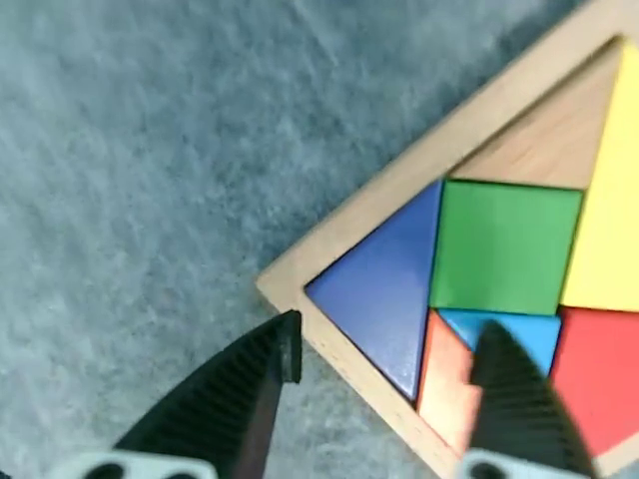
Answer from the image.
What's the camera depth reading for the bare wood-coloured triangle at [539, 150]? It's roughly 11.4 centimetres from the lens.
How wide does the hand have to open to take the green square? The green square: about 3.5 centimetres.
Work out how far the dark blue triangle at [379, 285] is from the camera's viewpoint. Maybe 12.5 centimetres.
